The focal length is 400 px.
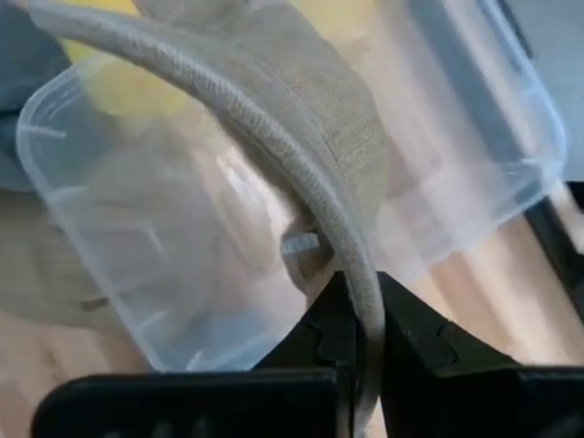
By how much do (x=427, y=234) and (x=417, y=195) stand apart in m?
0.036

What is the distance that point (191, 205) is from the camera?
14.23 inches

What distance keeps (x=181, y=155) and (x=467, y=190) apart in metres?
0.254

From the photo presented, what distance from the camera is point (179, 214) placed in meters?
0.359

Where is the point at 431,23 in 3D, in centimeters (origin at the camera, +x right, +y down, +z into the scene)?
(12.1, -16.9, 33.0)

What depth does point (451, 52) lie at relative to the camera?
33.0cm

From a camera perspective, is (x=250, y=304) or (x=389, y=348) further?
(x=250, y=304)

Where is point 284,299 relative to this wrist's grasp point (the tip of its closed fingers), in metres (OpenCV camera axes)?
(-0.027, 0.057, 0.263)

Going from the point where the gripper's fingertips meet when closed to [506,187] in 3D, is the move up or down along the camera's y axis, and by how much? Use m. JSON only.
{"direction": "up", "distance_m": 0.046}

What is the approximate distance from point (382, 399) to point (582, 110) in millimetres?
1325

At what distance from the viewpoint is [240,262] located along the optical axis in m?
0.371

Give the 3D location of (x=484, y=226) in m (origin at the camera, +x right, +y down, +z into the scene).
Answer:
(0.173, 0.007, 0.338)

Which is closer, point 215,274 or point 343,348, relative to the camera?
point 343,348

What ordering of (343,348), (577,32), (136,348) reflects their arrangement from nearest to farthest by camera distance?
1. (343,348)
2. (136,348)
3. (577,32)

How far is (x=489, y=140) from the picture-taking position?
0.331 metres

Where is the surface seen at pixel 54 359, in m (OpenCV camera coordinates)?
(-0.230, 0.137, 0.402)

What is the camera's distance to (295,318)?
371mm

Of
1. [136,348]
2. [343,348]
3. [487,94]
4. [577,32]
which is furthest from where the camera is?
[577,32]

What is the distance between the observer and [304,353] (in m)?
0.062

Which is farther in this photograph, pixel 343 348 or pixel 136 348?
pixel 136 348

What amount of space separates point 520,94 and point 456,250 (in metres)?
0.147

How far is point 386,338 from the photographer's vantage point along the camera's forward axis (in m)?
0.079

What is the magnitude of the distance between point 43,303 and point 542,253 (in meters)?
0.447

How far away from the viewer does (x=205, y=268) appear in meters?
0.366

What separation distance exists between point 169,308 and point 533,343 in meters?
0.330

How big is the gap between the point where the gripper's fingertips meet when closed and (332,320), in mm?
36

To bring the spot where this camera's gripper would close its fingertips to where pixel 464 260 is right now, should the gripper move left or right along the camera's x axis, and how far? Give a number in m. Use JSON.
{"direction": "right", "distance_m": 0.135}
